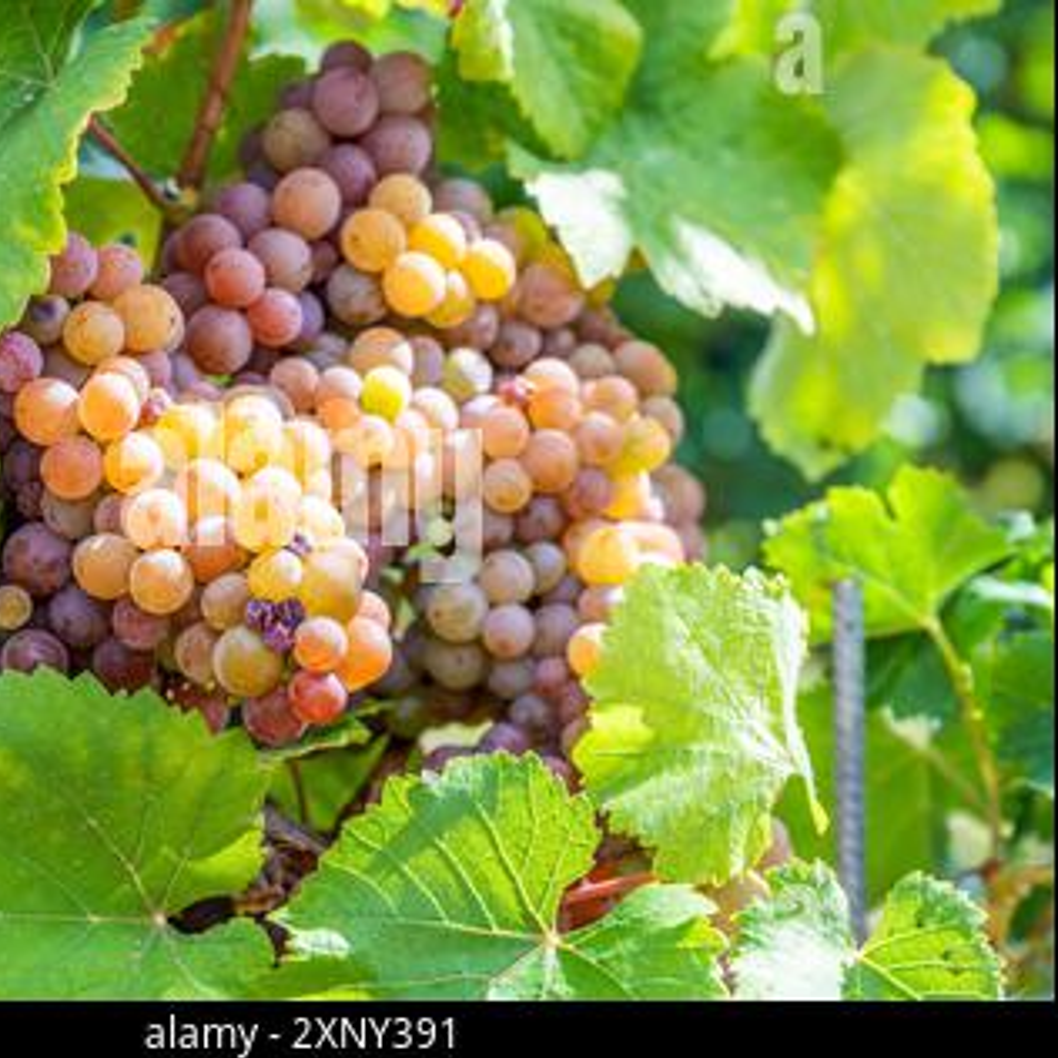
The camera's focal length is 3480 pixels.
[request] Guess how far the grape vine stem at (972, 728) is from the lens. Reply in plain English.
[reply] Looks like 105.3 cm.
[request] Say the depth of the green grape leaf at (51, 855). Reply in plain English.
[reply] Around 83.5 cm.
